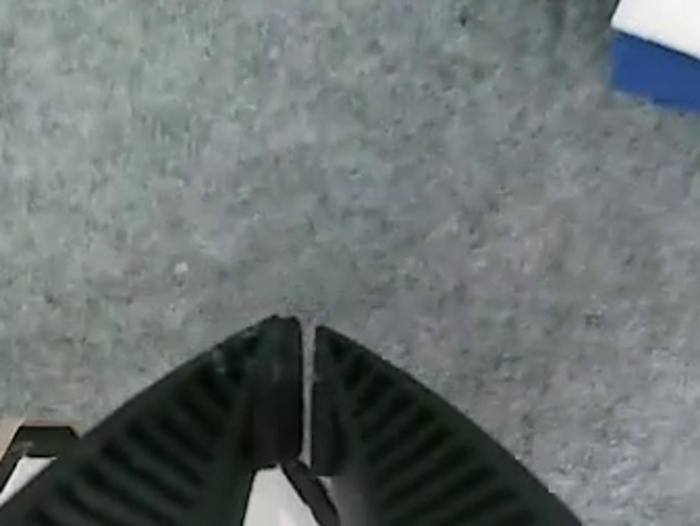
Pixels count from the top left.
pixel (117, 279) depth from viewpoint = 8.9in
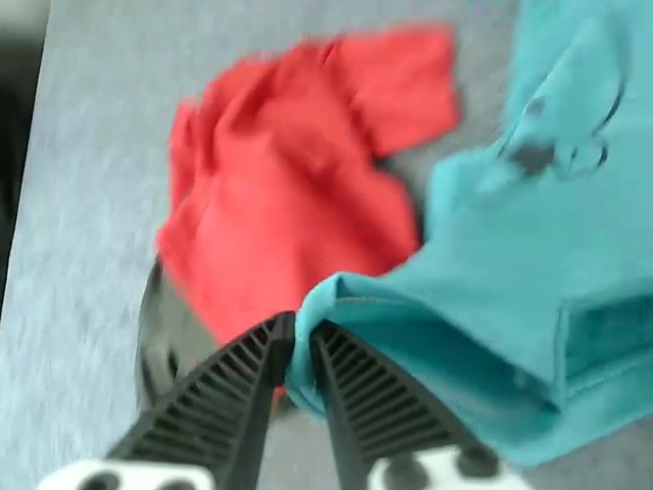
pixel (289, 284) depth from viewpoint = 8.8in
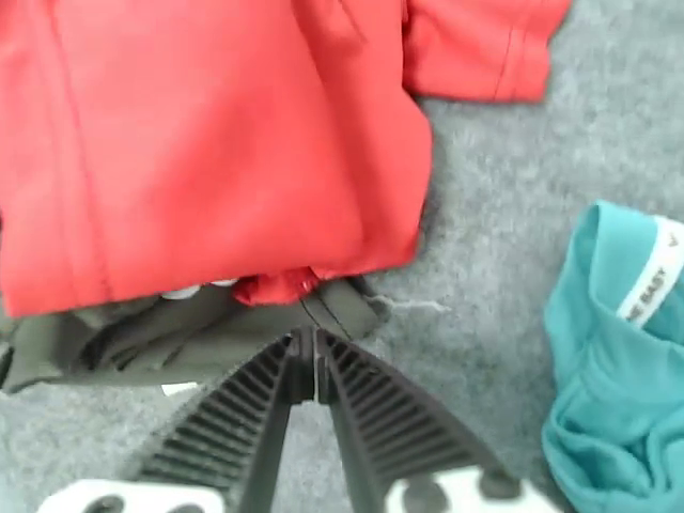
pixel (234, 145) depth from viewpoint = 4.5in
